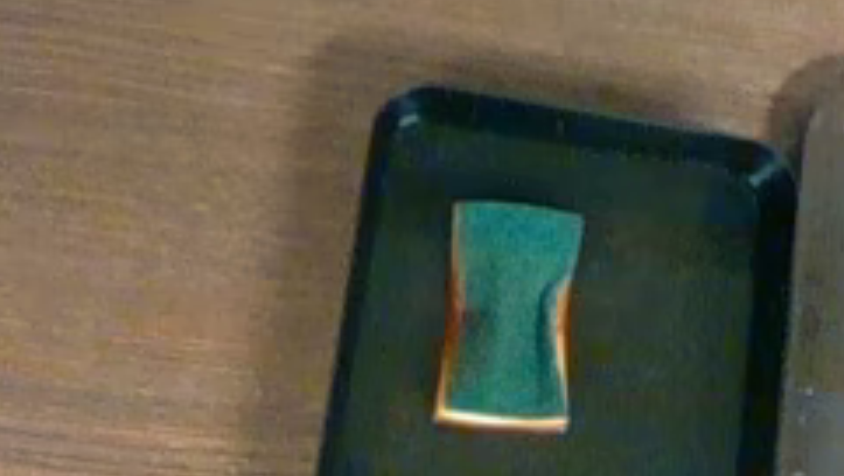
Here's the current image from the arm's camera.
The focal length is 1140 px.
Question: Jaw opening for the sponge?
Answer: about 4.9 centimeters

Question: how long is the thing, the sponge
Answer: about 9.8 centimeters

